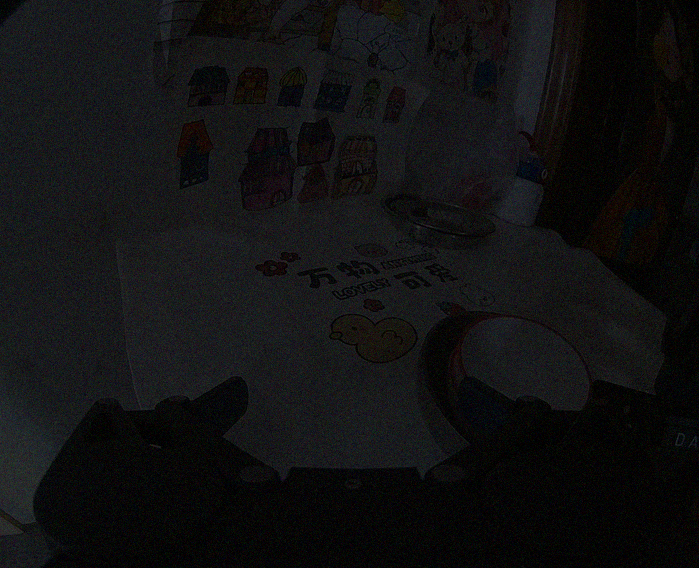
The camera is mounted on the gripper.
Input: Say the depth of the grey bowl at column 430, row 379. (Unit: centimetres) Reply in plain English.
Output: From the viewpoint of this photo, the grey bowl at column 430, row 379 is 15.8 cm away.
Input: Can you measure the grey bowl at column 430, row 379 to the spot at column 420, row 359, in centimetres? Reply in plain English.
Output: The vector from the grey bowl at column 430, row 379 to the spot at column 420, row 359 has a length of 1.6 cm.
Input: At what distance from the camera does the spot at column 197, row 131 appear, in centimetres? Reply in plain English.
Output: The range from the camera to the spot at column 197, row 131 is 30.4 cm.
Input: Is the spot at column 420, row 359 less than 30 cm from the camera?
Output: Yes
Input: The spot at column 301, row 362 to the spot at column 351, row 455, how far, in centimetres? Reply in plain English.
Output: In the real scene, the spot at column 301, row 362 and the spot at column 351, row 455 are separated by 7.8 cm, point to point.
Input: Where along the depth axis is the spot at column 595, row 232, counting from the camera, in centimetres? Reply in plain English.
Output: The range from the camera to the spot at column 595, row 232 is 82.4 cm.
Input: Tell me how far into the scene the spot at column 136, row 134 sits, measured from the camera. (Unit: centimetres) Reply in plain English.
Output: Judging by eye, the spot at column 136, row 134 is 26.1 cm from the camera.
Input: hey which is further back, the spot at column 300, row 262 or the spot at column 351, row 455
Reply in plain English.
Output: Measured from the camera, the farther of the spot at column 300, row 262 and the spot at column 351, row 455 is the spot at column 300, row 262.
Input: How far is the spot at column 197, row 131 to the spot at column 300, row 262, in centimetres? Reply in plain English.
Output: The Euclidean distance from the spot at column 197, row 131 to the spot at column 300, row 262 measures 19.8 cm.
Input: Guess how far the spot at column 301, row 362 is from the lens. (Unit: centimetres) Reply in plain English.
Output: Along the camera's viewing axis, the spot at column 301, row 362 is 22.2 cm out.
